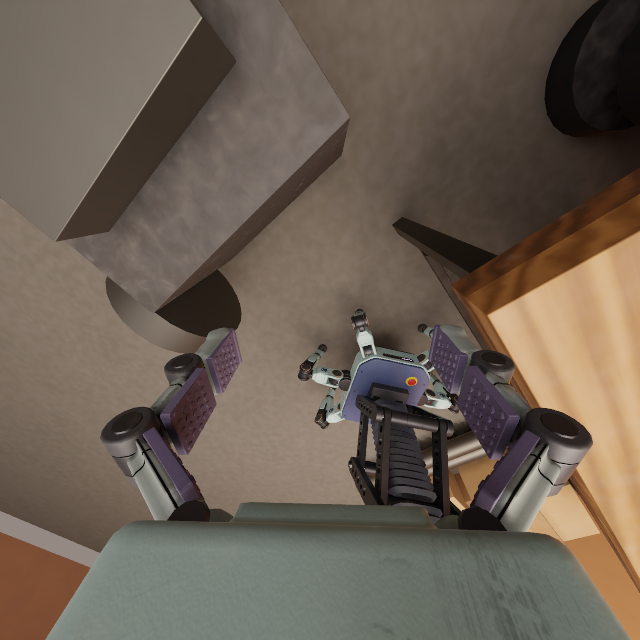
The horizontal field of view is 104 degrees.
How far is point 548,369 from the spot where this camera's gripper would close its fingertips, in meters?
0.324

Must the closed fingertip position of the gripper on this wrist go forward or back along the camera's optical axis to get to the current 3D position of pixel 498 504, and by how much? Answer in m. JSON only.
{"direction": "back", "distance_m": 0.079}

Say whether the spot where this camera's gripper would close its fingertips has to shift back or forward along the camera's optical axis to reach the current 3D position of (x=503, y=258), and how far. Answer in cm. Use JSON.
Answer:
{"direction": "forward", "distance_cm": 19.0}

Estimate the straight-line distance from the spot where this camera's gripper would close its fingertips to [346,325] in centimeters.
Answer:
113.8

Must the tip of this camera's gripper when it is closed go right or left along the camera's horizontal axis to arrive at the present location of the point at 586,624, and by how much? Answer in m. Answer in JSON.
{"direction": "right", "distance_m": 0.027}

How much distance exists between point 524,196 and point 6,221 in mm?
2195

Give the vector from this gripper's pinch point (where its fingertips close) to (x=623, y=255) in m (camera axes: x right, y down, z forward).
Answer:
(0.286, -0.075, 0.101)

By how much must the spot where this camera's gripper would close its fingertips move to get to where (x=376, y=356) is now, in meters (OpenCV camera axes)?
(0.222, 0.135, 0.872)

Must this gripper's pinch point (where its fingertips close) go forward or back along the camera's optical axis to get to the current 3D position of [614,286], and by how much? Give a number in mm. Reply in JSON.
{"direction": "forward", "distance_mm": 116}

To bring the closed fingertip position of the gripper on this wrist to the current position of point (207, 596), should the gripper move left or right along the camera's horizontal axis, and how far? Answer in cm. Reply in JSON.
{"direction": "left", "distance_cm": 2.3}

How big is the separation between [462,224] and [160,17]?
1062 mm

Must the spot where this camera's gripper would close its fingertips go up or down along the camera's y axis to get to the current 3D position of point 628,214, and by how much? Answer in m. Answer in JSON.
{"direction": "up", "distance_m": 0.119}

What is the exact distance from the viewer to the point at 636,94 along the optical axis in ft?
2.152

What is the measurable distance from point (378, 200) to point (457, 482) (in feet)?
6.300

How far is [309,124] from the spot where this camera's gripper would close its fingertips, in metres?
0.466

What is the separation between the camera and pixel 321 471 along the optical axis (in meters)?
1.853

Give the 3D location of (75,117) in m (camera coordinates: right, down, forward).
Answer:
(-0.345, -0.286, 0.352)

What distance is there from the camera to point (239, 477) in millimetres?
1942

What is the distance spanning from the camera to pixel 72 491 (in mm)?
2166

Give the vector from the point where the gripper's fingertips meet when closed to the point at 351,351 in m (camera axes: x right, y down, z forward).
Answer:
(0.162, 0.157, 1.203)
